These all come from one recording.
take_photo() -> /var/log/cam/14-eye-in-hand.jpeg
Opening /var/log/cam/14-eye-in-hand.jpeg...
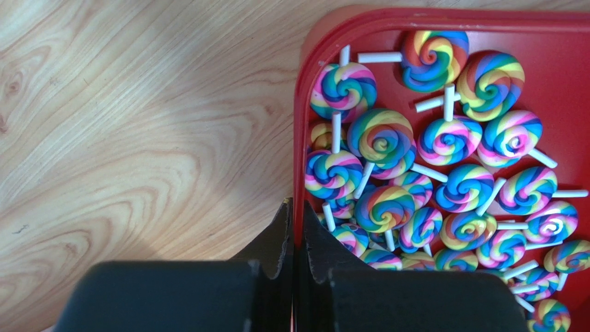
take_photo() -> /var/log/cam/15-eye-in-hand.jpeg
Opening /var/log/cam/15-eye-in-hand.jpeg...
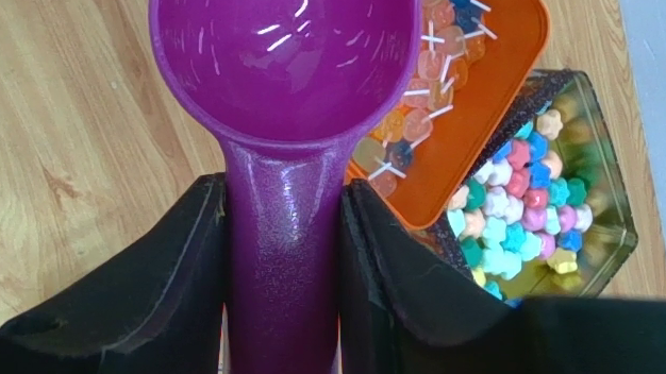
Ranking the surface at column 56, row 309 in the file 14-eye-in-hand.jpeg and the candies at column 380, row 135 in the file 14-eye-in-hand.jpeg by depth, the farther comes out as the surface at column 56, row 309 in the file 14-eye-in-hand.jpeg.
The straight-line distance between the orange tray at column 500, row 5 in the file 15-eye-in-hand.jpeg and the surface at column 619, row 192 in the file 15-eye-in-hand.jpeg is 19.9 cm.
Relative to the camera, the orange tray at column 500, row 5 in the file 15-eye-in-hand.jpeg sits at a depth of 48.6 cm.
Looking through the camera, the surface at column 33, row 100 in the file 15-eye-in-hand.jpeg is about 33.0 cm away.
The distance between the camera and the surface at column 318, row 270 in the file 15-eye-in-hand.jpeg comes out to 13.7 cm.
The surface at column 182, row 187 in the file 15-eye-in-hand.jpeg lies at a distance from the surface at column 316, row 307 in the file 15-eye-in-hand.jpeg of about 26.4 cm.
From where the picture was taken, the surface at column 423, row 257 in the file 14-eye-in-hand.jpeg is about 16.0 cm away.
